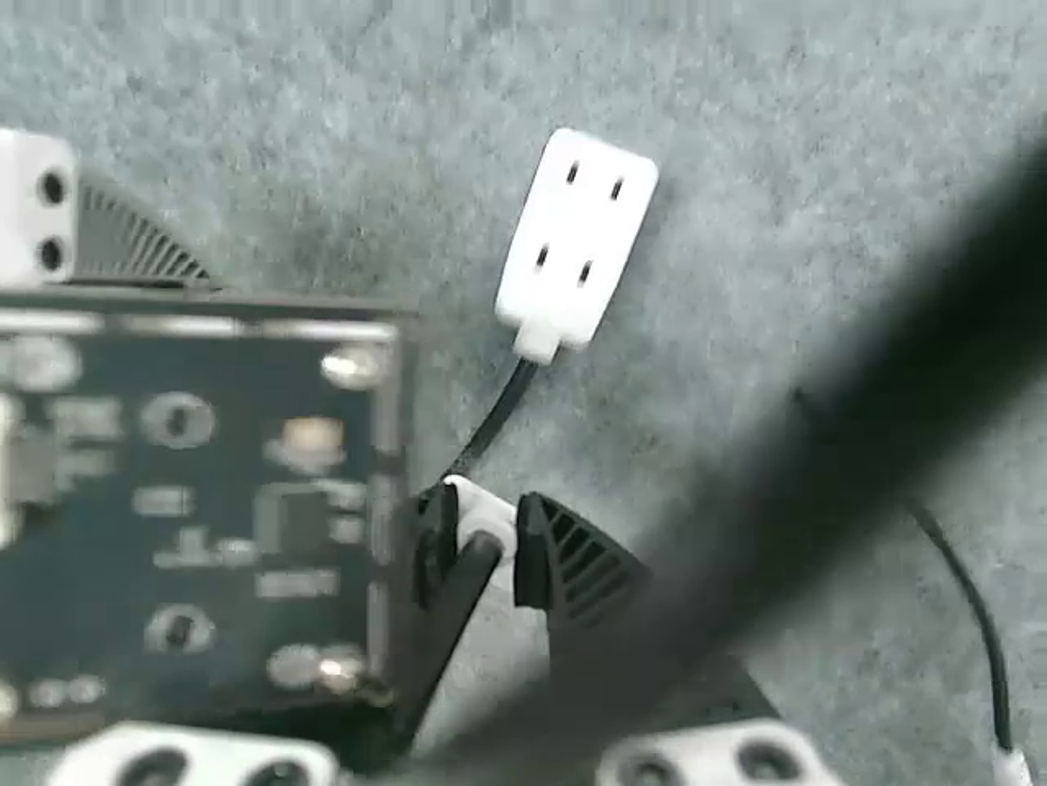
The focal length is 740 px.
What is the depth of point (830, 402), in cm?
21.7
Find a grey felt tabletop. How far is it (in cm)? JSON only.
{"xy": [786, 148], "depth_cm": 21.1}
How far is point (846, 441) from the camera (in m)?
0.218
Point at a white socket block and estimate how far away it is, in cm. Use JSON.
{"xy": [576, 246], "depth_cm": 19.0}
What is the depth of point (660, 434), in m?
0.212
